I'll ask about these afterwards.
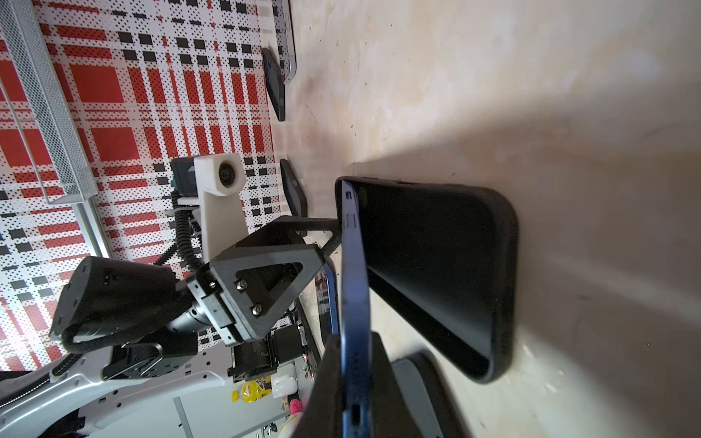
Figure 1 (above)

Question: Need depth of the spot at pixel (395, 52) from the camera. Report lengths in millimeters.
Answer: Roughly 128 millimeters.

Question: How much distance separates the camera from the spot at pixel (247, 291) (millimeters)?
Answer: Roughly 181 millimeters.

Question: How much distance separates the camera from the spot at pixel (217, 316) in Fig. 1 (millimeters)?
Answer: Roughly 187 millimeters.

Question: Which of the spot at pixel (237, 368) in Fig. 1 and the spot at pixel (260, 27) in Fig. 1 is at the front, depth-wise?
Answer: The spot at pixel (237, 368) in Fig. 1.

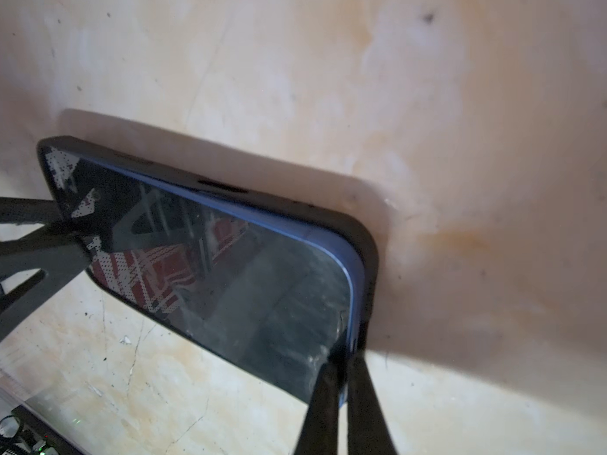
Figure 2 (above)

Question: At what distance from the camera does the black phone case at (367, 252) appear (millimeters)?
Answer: Roughly 77 millimeters.

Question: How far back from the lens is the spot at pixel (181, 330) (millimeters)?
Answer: Roughly 137 millimeters.

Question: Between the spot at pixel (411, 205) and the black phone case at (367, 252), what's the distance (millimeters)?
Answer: Roughly 17 millimeters.

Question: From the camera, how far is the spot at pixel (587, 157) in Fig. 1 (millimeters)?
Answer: Roughly 63 millimeters.

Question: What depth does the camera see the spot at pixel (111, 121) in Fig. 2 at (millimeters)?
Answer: Roughly 115 millimeters.

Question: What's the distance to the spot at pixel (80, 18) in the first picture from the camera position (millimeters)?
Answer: Roughly 485 millimeters.

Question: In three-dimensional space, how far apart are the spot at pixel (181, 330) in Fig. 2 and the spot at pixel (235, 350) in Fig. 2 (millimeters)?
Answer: Roughly 32 millimeters.

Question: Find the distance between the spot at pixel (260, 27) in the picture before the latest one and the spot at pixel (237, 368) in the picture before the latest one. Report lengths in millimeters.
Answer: Roughly 640 millimeters.

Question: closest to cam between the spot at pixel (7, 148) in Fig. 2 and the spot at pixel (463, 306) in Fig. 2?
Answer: The spot at pixel (463, 306) in Fig. 2.

